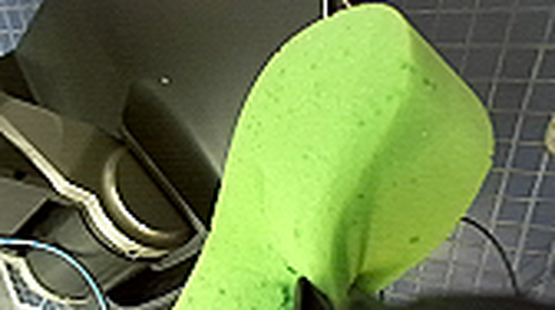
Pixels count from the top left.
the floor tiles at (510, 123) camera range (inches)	18.9
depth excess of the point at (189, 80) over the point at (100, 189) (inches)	1.5
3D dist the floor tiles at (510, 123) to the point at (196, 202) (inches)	20.6
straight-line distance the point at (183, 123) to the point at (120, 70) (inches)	4.2
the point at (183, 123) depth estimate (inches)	11.8
